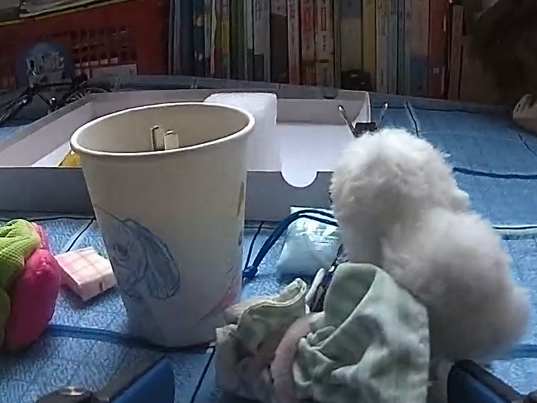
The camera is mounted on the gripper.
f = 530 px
Q: To find the dog-drawing cup in a copy of this photo rotated 180 degrees, should you look on the left or right?
A: right
Q: Scanning the photo from the right edge inward, does the white fluffy toy show up later than the dog-drawing cup?
A: no
Q: Sorting detections by x ascending, would the white fluffy toy come before or after an object sitting exactly at the image centre?
A: after
